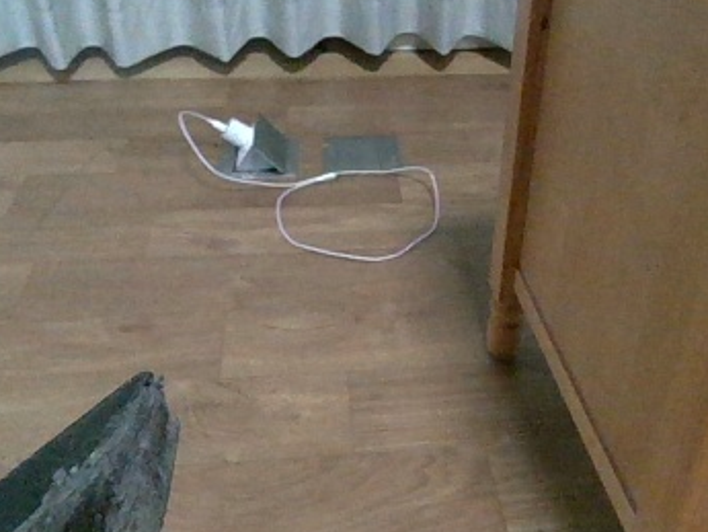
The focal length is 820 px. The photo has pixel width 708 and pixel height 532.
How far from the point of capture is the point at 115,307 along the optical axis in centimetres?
101.3

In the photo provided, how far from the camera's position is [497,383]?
889mm

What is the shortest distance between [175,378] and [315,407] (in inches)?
6.29

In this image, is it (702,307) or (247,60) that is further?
(247,60)

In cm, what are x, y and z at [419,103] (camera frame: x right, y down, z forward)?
(12.4, -30.3, 151.9)

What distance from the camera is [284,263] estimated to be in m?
1.083

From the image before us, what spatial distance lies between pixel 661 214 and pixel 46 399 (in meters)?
0.679

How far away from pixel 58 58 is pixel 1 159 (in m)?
0.318

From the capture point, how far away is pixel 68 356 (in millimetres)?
942

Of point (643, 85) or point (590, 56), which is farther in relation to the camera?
point (590, 56)

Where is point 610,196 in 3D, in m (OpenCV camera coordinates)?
(0.174, -0.047, 0.543)

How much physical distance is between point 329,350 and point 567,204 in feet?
1.270

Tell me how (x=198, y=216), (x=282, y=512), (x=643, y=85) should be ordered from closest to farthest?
1. (x=643, y=85)
2. (x=282, y=512)
3. (x=198, y=216)

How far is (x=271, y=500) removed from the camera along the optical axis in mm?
770

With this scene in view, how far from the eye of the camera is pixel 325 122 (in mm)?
1450

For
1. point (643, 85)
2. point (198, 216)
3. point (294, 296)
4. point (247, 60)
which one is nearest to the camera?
point (643, 85)

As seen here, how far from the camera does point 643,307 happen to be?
0.503 m

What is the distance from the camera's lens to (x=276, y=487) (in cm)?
78.4

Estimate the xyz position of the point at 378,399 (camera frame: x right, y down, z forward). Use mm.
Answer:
(28, 141, 874)

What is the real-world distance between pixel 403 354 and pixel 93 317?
0.372 m

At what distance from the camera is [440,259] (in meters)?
1.088

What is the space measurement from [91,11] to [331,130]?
515 mm

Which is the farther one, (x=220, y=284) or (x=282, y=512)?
(x=220, y=284)
